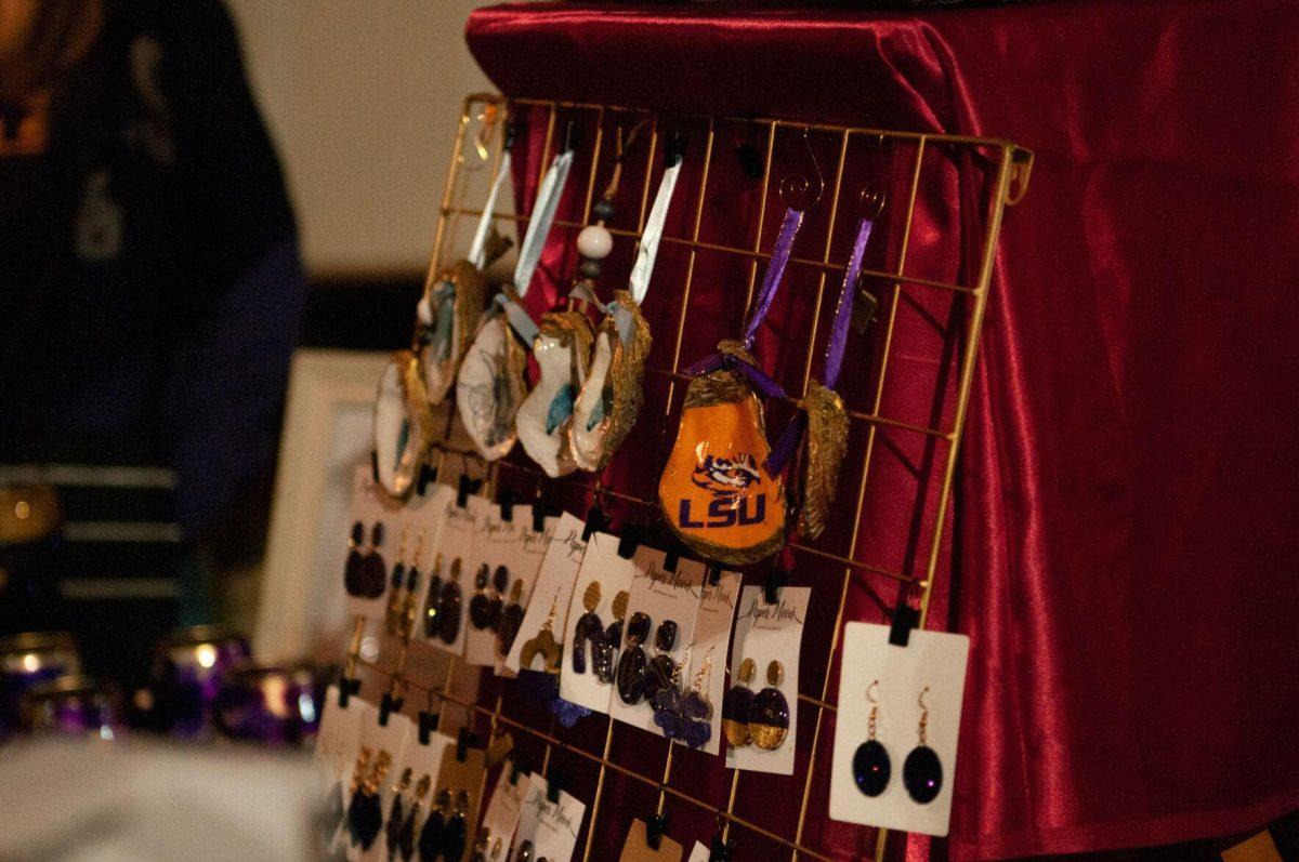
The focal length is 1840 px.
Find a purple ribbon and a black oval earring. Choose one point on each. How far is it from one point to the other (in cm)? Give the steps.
Purple ribbon: at (831, 348), depth ~ 87.3 cm
Black oval earring: at (922, 764), depth ~ 83.2 cm
Offset in the image plane ~ 19.3 cm
Depth offset = 87.3 - 83.2 = 4.1 cm
Total distance = sqrt(offset in the image plane**2 + depth offset**2) = sqrt(19.3**2 + 4.1**2) = 19.7 cm
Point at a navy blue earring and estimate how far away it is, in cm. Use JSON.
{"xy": [871, 753], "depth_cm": 83.5}
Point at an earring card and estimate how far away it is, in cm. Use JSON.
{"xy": [897, 721], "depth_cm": 83.5}
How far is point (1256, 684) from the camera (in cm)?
88.4
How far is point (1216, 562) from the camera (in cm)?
88.6
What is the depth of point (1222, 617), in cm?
88.5
